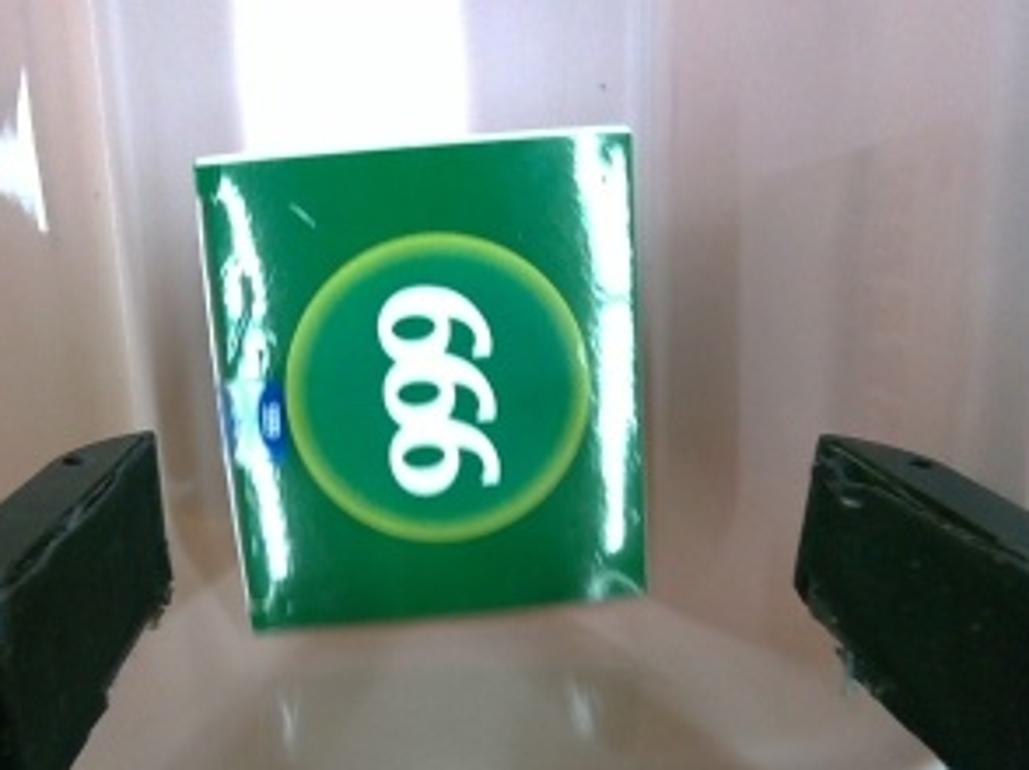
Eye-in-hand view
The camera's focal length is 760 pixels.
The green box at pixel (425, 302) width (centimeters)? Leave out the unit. 7.9
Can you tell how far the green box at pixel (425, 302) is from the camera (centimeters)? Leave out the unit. 14.1
